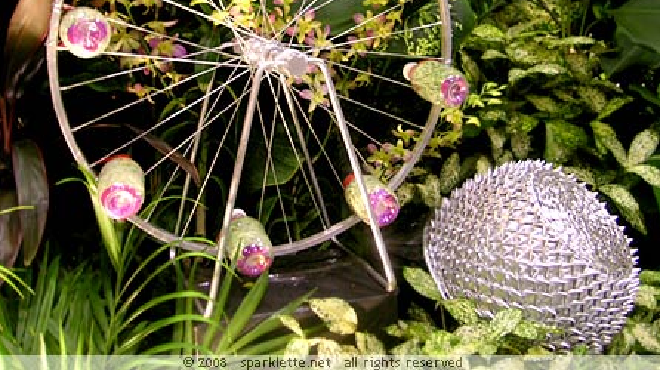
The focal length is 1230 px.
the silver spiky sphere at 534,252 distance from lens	1.6 meters
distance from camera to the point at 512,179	1.6 meters
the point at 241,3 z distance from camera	1.6 meters
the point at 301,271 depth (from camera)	1.8 meters
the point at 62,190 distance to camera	1.8 meters
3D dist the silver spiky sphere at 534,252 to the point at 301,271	0.4 meters
